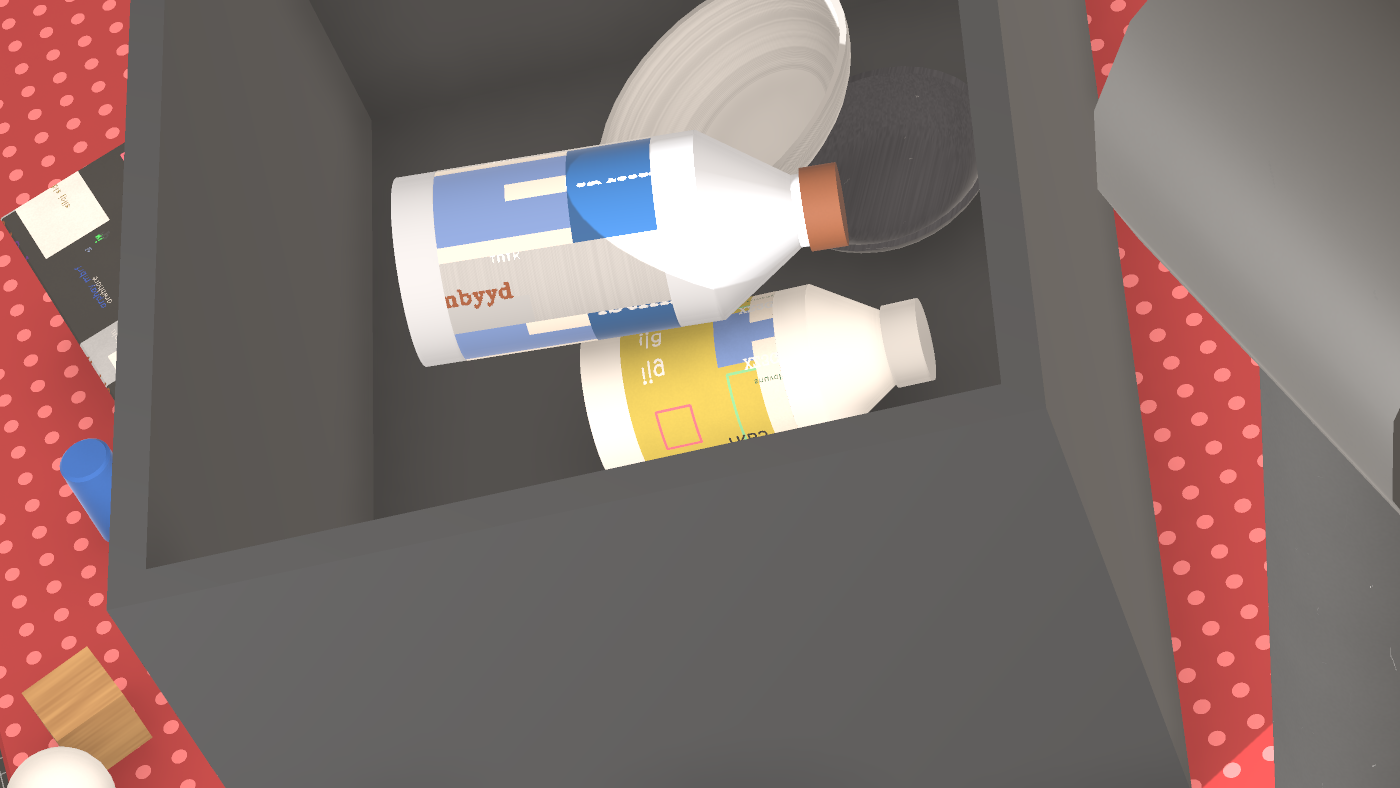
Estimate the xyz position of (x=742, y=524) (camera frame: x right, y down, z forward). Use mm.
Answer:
(13, 40, 1446)

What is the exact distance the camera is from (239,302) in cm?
163.5

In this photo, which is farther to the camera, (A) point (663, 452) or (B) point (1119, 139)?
(A) point (663, 452)

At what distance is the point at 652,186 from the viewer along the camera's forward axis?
1.641 m

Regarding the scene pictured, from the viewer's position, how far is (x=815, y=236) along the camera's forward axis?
1656 mm

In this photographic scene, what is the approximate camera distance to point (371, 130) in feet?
6.122

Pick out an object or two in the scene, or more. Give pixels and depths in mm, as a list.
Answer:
- cube [87,710]: 1695 mm
- bottle [750,373]: 1669 mm

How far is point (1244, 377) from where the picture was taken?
65.93 inches

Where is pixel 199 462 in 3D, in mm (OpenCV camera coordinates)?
(-164, 23, 1549)

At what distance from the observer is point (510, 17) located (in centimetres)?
182.7

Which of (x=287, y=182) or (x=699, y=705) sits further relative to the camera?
(x=287, y=182)

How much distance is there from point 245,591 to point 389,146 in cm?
42.8

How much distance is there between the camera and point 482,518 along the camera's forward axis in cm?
144.5

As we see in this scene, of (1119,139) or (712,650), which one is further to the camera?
(712,650)

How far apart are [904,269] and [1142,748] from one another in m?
0.262

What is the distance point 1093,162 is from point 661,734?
11.88 inches

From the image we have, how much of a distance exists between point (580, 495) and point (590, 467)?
291 millimetres

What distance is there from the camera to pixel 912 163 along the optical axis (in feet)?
5.808
